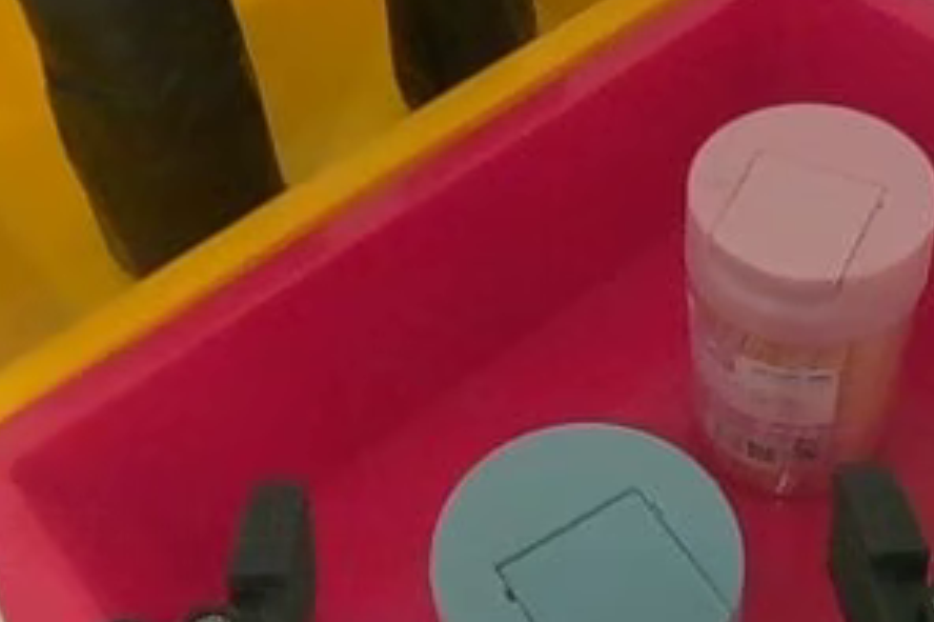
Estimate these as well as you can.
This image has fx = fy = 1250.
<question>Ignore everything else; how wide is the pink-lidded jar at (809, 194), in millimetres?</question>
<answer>44 mm</answer>
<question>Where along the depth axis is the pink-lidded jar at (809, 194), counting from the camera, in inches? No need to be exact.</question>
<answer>10 in</answer>
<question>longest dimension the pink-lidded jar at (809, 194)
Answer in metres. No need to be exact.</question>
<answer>0.09 m</answer>
